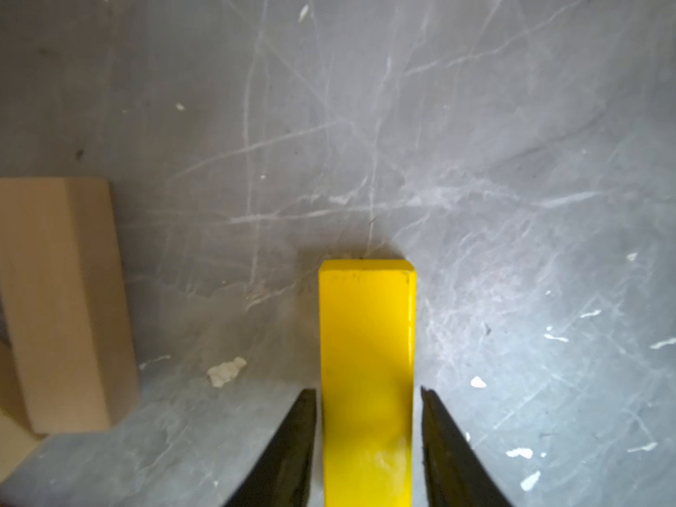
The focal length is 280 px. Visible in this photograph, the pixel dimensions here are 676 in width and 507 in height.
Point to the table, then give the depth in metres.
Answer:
(526, 176), 0.091 metres

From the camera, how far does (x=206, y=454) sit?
0.377ft

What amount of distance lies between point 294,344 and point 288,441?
3.4 cm

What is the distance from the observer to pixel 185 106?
0.307ft

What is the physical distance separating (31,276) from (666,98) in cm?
20.6

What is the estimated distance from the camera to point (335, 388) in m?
0.090

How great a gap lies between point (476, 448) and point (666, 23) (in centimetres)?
15.3

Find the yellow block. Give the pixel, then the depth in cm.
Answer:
[366, 329], 8.7 cm

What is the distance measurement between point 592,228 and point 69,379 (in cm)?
17.8

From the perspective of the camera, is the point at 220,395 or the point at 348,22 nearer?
the point at 348,22

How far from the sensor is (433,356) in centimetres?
10.4

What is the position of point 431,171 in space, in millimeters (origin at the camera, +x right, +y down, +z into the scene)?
(32, -26, 92)

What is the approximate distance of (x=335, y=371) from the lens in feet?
0.294

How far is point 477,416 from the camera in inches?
4.22

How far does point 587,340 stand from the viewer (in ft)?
0.326

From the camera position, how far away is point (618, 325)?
0.321 ft

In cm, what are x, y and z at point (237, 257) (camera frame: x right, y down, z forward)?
(-3.4, 0.1, 10.1)
